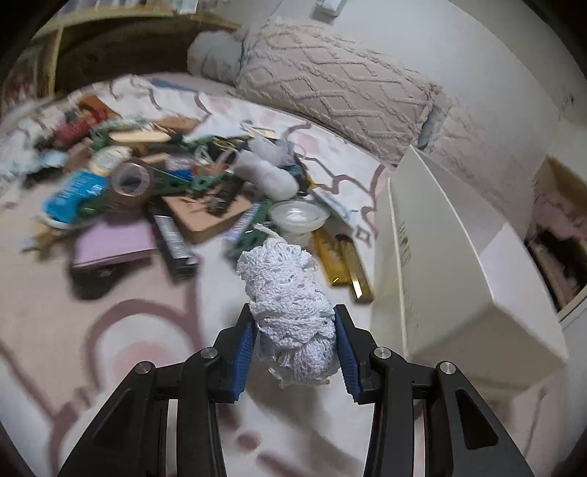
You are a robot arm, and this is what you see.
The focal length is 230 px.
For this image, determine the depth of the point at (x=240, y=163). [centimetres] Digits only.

21.0

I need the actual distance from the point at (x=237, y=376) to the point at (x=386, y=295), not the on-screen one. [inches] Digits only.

6.1

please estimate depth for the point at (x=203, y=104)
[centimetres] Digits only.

38.2

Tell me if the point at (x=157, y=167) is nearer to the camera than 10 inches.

Yes.

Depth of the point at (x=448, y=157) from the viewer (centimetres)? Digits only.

58.7

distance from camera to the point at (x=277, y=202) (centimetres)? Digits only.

20.6

